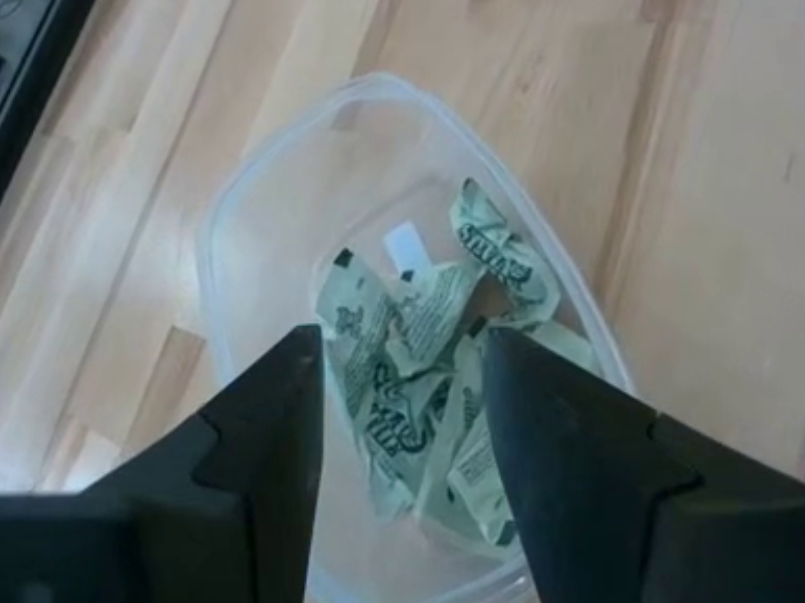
Q1. Along the approach axis only, how far from the fingertips to the small bin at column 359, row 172 in inches? Roughly is fine. Don't use digits.
A1. six inches

